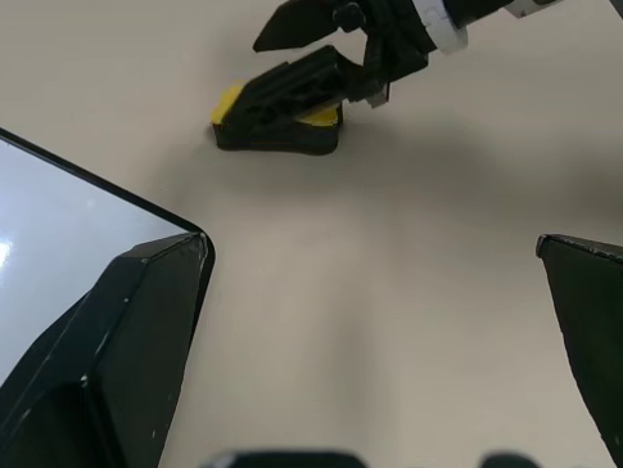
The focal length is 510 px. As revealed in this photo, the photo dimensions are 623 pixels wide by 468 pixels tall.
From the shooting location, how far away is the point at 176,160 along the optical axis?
10.84 inches

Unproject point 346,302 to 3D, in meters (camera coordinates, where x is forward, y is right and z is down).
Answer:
(0.211, 0.014, 0.028)

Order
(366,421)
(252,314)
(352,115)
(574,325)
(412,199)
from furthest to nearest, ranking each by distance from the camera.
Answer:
(352,115) > (412,199) > (252,314) > (366,421) > (574,325)

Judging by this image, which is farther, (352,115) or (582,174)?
(352,115)

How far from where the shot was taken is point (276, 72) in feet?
0.802

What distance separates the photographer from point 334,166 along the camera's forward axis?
0.861 ft

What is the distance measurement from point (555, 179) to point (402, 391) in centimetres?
13.4

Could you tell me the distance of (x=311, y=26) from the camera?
0.259 m

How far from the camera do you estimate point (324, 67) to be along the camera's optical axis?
227mm

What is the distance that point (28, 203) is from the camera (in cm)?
19.0

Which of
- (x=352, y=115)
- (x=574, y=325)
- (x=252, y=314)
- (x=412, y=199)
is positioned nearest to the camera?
(x=574, y=325)

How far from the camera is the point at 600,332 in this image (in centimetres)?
7.9

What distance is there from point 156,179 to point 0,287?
10.8cm

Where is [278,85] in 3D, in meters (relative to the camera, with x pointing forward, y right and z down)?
(0.242, -0.016, -0.072)

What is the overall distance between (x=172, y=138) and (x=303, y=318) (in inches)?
5.57

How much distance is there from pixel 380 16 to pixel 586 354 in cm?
18.1

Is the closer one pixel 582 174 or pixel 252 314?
pixel 252 314

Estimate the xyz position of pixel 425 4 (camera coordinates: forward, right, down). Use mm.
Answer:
(205, 48, -96)

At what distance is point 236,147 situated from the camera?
0.905 ft

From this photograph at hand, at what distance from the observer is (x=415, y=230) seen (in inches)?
9.08

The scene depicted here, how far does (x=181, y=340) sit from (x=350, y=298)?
12.9cm

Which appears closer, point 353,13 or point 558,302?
point 558,302

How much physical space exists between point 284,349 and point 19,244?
10.2 cm
